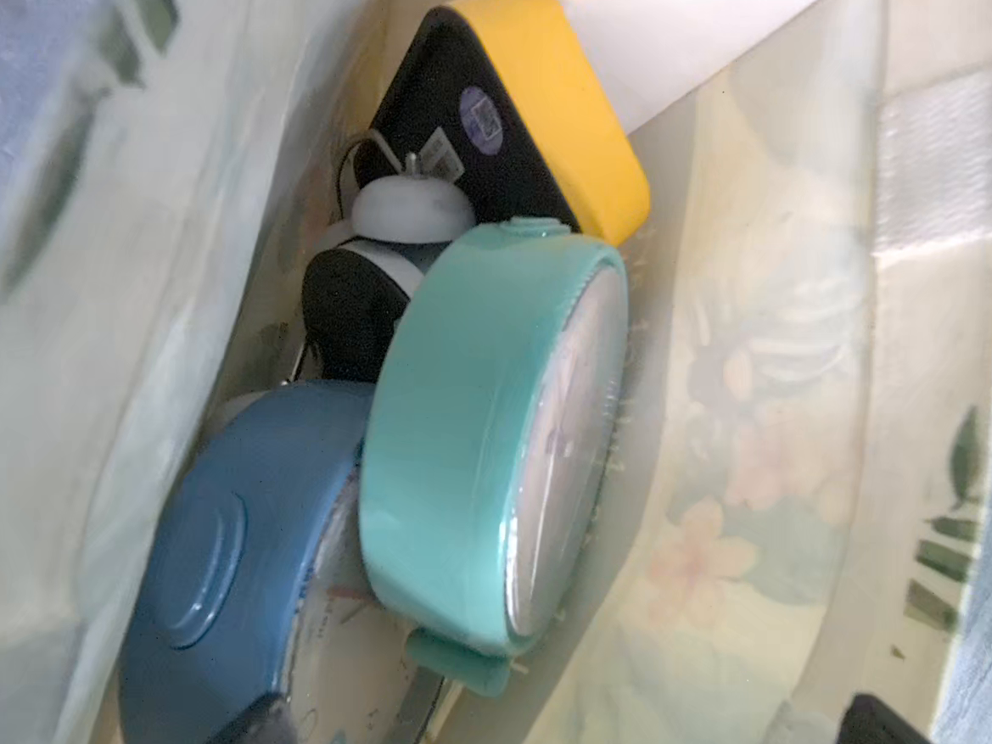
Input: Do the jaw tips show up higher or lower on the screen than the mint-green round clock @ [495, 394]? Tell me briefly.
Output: In the photo, the jaw tips appear lower than the mint-green round clock @ [495, 394].
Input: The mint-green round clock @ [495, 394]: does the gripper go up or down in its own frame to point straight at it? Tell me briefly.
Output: You'd move up.
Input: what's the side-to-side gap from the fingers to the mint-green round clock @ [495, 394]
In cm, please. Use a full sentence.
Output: The side offset from the fingertips to the mint-green round clock @ [495, 394] works out to 1.7 cm left.
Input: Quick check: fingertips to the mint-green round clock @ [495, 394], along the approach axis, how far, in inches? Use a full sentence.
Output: Only counting the approach direction, the mint-green round clock @ [495, 394] is forward of the fingertip plane by 2.2 in.
